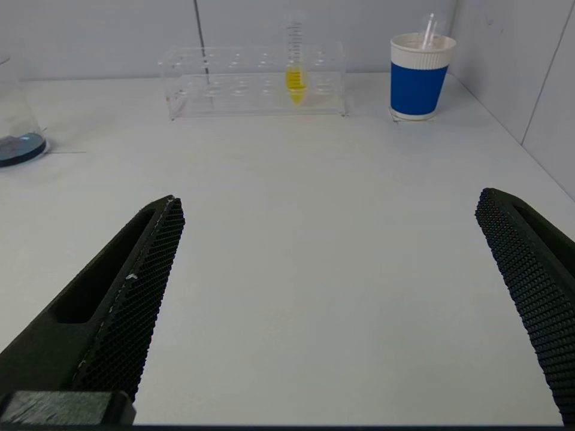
Q: From where this photo was taken, how far away is the surface at <244, 291> (metres)?
A: 0.284
Q: Find the depth of the surface at <144, 164>. [metres]
A: 0.437
Q: Of the surface at <48, 163> and the surface at <226, 306>, which has the smaller depth?
A: surface at <226, 306>
Q: From this vantage point, how far off is the surface at <194, 309> (metres)?
A: 0.273
Q: How far into the scene is the surface at <474, 329>, counting from the camera (metres)?
A: 0.250
Q: Depth to the surface at <191, 296>, please. [metres]
A: 0.284
Q: Find the distance between the surface at <226, 306> and the surface at <194, 309>. [metres]
A: 0.022
